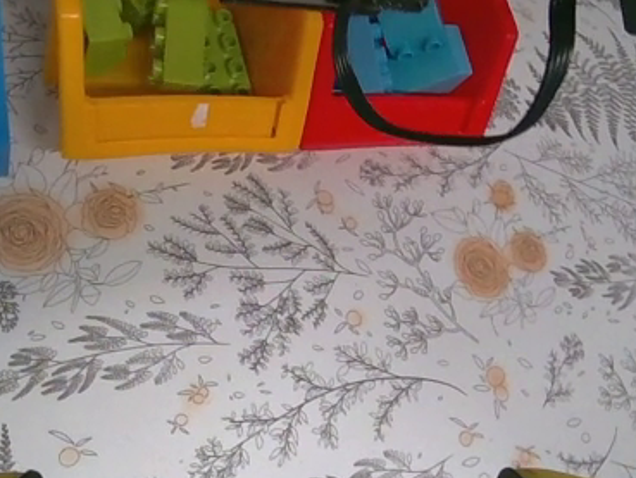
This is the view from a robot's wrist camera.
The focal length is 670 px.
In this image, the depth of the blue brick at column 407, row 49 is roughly 387 mm.
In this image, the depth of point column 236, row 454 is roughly 311 mm.
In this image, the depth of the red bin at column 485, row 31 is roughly 387 mm.
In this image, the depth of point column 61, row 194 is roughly 315 mm.
